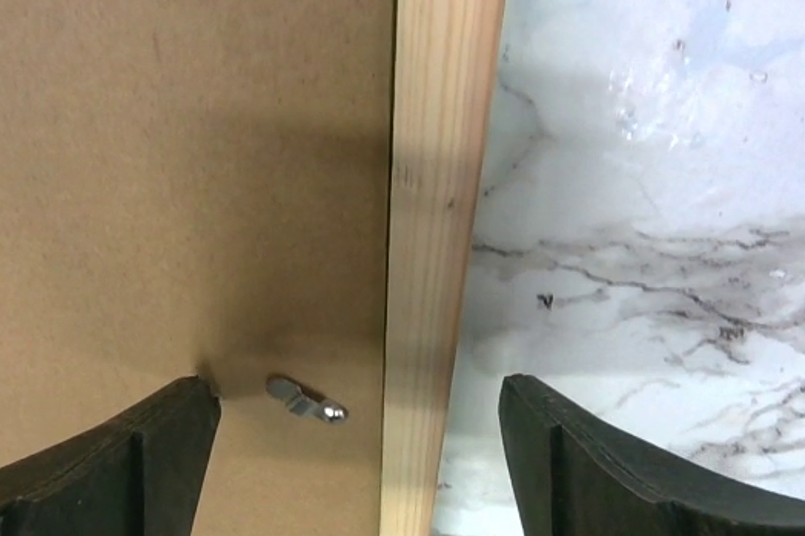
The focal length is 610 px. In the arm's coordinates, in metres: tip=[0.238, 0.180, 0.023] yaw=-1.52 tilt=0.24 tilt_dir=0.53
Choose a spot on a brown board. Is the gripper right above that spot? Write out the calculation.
Brown board: pixel (139, 126)
Spot straight below the gripper: (357, 383)
Gap right in the image ≈ -0.039 m
Gap up in the image ≈ 0.065 m
Image right, in the arm's axes = (cos(yaw), sin(yaw)) = (cos(-1.52), sin(-1.52)) = (0.051, -0.999)
Image up, in the arm's axes = (-sin(yaw), cos(yaw)) = (0.999, 0.051)
Move = gap right × image right + gap up × image up = -0.039 × (0.051, -0.999) + 0.065 × (0.999, 0.051) = (0.063, 0.042) m
Goal = tip + move = (0.238, 0.180) + (0.063, 0.042) = (0.301, 0.222) m
Length of the move = √(0.063² + 0.042²) = 0.076 m
Lined up (within 0.02 m)? 0.076 ≥ 0.02, so no
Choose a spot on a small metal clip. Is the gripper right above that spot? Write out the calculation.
Small metal clip: pixel (303, 403)
Spot straight below the gripper: (357, 383)
Gap right in the image ≈ -0.014 m
Gap up in the image ≈ -0.008 m
Image right, in the arm's axes = (cos(yaw), sin(yaw)) = (cos(-1.52), sin(-1.52)) = (0.051, -0.999)
Image up, in the arm's axes = (-sin(yaw), cos(yaw)) = (0.999, 0.051)
Move = gap right × image right + gap up × image up = -0.014 × (0.051, -0.999) + (-0.008) × (0.999, 0.051) = (-0.009, 0.014) m
Goal = tip + move = (0.238, 0.180) + (-0.009, 0.014) = (0.229, 0.194) m
Length of the move = √((-0.009)² + 0.014²) = 0.017 m
Lined up (within 0.02 m)? 0.017 < 0.02, so yes
